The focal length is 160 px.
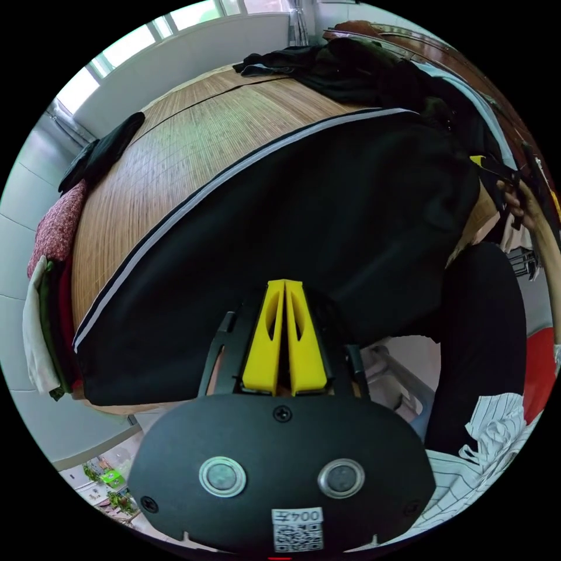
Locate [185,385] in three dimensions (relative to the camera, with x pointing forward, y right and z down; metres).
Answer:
(0.217, -0.163, 0.165)

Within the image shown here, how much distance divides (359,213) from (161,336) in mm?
397

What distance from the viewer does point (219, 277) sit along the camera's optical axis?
0.242 m

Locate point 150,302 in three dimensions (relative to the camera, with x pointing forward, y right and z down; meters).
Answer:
(0.241, -0.242, 0.028)

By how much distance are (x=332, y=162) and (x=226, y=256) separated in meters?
0.258

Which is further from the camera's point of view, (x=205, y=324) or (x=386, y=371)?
(x=386, y=371)

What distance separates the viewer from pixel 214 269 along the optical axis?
24.2 centimetres

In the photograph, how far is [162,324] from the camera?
9.45 inches

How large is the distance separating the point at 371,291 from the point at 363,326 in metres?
0.049

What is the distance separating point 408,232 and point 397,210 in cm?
4.5

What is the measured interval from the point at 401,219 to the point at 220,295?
1.057ft

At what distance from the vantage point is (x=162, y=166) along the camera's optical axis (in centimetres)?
34.0

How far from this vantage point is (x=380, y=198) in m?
0.232

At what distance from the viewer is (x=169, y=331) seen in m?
0.238

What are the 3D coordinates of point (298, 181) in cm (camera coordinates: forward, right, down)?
(24.6, 2.6, -17.9)

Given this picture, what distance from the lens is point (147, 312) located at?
0.241 metres

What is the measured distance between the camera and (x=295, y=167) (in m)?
0.245

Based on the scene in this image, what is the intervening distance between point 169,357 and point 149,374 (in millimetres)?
71

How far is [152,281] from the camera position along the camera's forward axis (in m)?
0.240
